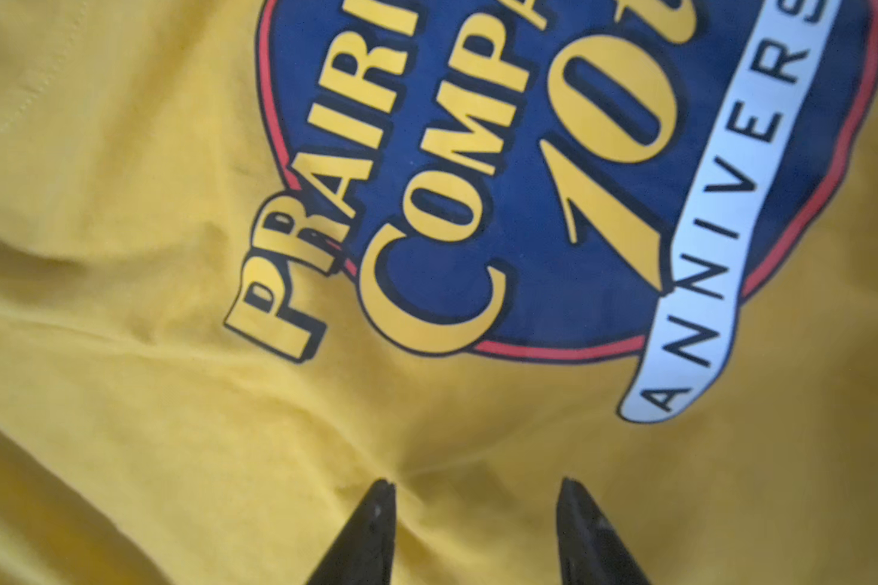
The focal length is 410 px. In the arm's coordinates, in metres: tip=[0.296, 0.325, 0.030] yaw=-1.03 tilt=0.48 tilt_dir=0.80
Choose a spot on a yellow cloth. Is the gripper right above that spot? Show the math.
Yellow cloth: at (145, 468)
Going straight down, the gripper lands at: (475, 463)
Gap right in the image ≈ -0.100 m
Gap up in the image ≈ -0.005 m
Image right, in the arm's axes = (cos(yaw), sin(yaw)) = (cos(-1.03), sin(-1.03)) = (0.515, -0.857)
Image up, in the arm's axes = (-sin(yaw), cos(yaw)) = (0.857, 0.515)
Move = gap right · image right + gap up · image up = -0.100 · (0.515, -0.857) + (-0.005) · (0.857, 0.515) = (-0.056, 0.083) m
Goal = tip + move = (0.296, 0.325) + (-0.056, 0.083) = (0.240, 0.408) m
Distance to move = √((-0.056)² + 0.083²) = 0.100 m
Lined up (within 0.02 m)? 0.100 ≥ 0.02, so no
